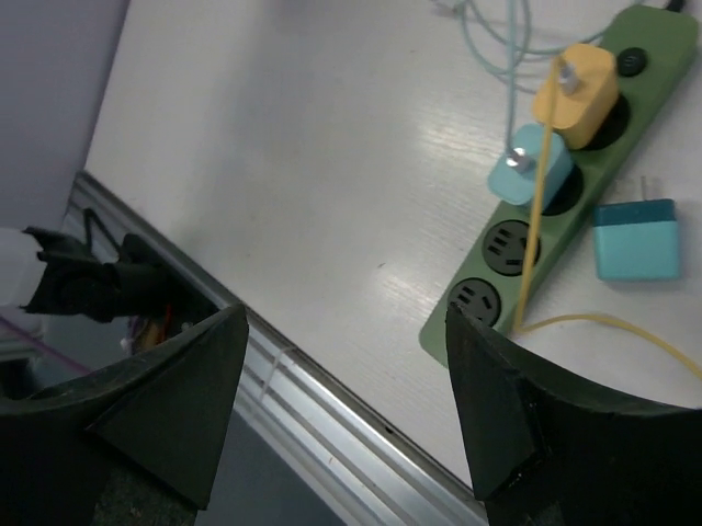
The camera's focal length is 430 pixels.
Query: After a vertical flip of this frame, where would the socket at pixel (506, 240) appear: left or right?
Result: right
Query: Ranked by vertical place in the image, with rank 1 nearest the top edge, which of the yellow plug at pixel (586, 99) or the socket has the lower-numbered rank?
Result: the yellow plug
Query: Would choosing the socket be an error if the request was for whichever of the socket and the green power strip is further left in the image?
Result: no
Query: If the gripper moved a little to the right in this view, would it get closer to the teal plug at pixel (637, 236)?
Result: yes
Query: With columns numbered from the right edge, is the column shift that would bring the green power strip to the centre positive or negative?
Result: positive
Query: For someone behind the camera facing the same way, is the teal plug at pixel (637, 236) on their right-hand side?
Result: yes
